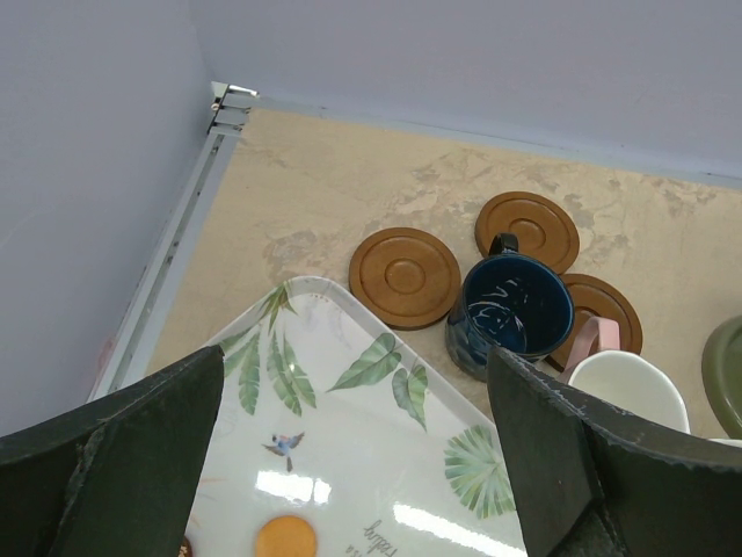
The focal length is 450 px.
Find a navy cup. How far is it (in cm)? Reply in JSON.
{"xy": [514, 304], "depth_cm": 40.4}
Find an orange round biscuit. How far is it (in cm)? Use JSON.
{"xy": [286, 536], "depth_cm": 32.8}
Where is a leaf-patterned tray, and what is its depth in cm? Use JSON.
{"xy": [341, 434], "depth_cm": 37.1}
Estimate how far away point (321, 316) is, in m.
0.420
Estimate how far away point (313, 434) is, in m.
0.369
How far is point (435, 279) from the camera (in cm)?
44.3
